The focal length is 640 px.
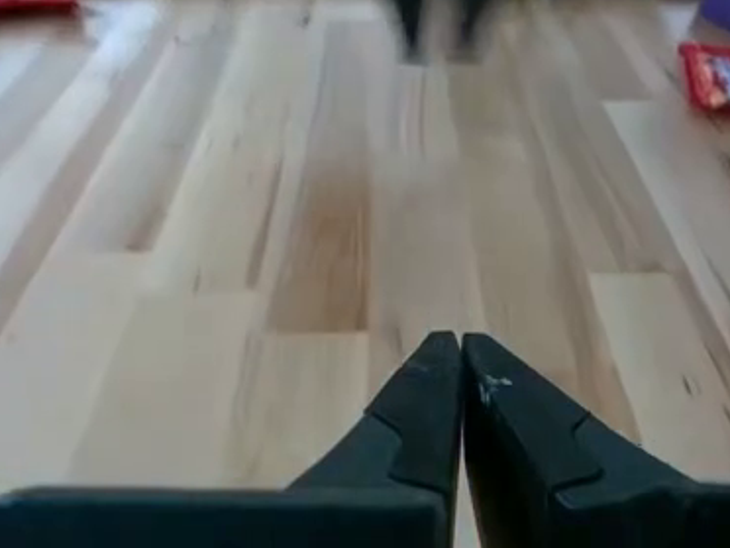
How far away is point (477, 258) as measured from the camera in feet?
0.865

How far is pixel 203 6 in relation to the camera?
1.517 feet

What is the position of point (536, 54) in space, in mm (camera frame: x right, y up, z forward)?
(111, 143, 402)

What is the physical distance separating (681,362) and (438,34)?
0.287 m

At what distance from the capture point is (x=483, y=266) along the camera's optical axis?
0.260 m

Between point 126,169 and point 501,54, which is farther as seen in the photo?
point 501,54

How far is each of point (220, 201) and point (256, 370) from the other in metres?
0.101

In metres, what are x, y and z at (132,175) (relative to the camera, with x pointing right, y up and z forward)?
(-0.111, 0.047, 0.311)

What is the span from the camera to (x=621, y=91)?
36.5cm

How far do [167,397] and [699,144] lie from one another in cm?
28.6

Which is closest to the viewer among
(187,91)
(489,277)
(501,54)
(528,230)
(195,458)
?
(195,458)

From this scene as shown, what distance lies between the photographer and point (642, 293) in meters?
0.246

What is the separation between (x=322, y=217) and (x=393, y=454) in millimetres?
227

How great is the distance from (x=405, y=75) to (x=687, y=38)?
0.678ft

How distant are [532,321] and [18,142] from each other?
0.273 meters

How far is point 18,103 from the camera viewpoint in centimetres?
36.3

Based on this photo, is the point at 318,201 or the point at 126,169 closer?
the point at 318,201

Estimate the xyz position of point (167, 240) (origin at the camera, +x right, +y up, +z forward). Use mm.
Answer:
(-84, 14, 277)

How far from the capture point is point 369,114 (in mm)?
350

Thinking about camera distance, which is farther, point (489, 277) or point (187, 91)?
point (187, 91)

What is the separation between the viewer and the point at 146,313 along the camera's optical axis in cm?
24.6

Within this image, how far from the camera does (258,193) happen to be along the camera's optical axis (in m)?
0.299

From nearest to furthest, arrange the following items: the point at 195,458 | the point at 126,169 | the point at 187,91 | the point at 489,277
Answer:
the point at 195,458 < the point at 489,277 < the point at 126,169 < the point at 187,91
